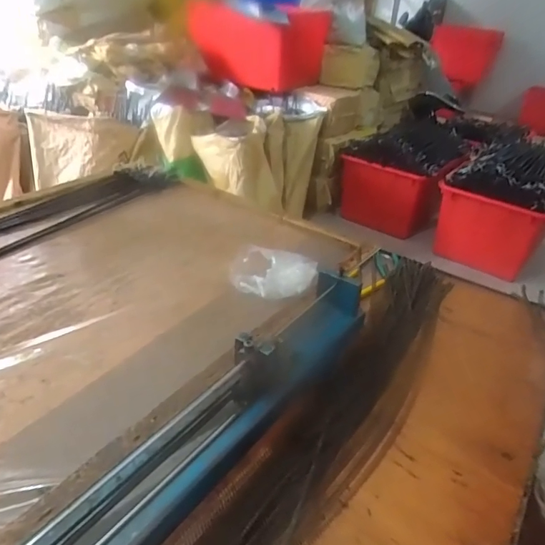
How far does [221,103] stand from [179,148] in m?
0.429

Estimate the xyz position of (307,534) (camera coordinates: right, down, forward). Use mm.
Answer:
(39, 292, 519)

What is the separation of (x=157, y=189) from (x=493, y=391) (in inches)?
38.63

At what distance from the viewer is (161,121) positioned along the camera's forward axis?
2094 mm

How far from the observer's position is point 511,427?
666 millimetres

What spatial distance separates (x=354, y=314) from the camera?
725mm

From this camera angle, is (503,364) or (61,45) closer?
(503,364)

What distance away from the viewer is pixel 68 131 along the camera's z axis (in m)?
2.080

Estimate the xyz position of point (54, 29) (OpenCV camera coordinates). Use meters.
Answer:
(-1.079, -1.203, 2.307)

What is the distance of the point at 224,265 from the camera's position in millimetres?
966

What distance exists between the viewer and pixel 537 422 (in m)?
0.682

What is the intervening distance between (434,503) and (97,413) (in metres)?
0.459

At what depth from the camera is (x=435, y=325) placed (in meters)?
0.857

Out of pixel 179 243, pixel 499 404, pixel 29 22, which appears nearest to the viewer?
pixel 499 404

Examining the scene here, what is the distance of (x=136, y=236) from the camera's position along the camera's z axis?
3.520ft

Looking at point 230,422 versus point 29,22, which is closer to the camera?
point 230,422

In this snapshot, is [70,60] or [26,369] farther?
[70,60]

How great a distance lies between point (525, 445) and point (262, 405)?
0.382 m

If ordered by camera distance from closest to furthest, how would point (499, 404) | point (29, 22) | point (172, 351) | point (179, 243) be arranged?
point (499, 404) < point (172, 351) < point (179, 243) < point (29, 22)

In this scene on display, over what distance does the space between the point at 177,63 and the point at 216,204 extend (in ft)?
5.610

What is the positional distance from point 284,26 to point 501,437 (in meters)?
2.237

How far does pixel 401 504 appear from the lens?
568 millimetres

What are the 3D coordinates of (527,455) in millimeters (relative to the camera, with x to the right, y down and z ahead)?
(353, 253, 644)
